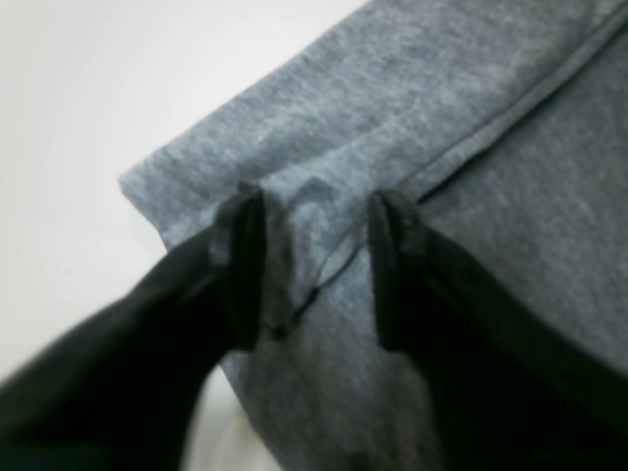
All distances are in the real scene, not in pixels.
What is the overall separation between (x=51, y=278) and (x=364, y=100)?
0.15 m

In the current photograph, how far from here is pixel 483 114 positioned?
4.57 inches

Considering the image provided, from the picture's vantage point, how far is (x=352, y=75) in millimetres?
124

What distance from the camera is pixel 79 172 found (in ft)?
0.52

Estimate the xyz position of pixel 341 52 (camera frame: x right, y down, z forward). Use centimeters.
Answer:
(0.9, -6.1, 12.5)

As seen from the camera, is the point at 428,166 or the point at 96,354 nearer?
the point at 96,354

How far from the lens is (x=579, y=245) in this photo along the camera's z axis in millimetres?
119

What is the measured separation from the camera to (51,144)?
0.16m

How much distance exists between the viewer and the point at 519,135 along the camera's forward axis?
4.81 inches

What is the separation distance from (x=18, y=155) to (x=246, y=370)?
0.452 feet

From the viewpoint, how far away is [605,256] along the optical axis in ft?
0.39

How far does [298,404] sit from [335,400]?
0.01 metres

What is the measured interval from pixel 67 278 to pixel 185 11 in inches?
4.70

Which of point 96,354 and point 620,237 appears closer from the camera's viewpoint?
point 96,354

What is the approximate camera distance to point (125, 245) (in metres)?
0.15

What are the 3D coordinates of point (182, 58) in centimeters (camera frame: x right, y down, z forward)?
(-5.2, -7.0, 15.0)

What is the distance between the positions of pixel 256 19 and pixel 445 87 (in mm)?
78

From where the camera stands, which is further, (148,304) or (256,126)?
(256,126)

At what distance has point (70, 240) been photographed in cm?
15.6

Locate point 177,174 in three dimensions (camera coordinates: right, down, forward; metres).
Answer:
(-0.047, -0.021, 0.129)

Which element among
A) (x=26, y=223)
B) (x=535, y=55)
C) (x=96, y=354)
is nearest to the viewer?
(x=96, y=354)

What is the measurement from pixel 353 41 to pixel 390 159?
0.140 ft

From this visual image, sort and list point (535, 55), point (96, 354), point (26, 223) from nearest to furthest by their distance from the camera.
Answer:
point (96, 354) < point (535, 55) < point (26, 223)
